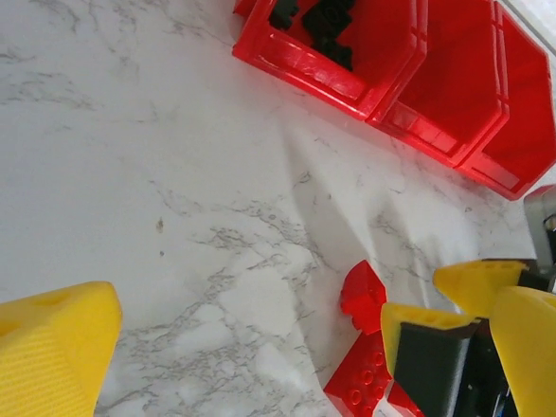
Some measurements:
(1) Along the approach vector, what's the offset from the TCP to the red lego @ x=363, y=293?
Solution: 4.9 inches.
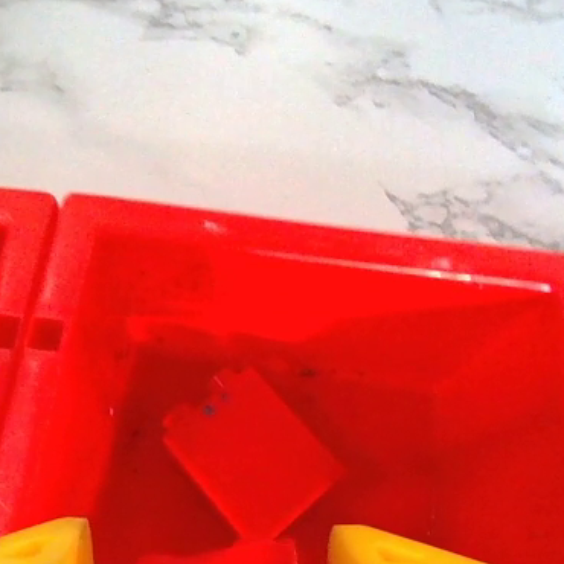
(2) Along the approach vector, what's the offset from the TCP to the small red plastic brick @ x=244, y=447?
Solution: 2.4 inches.
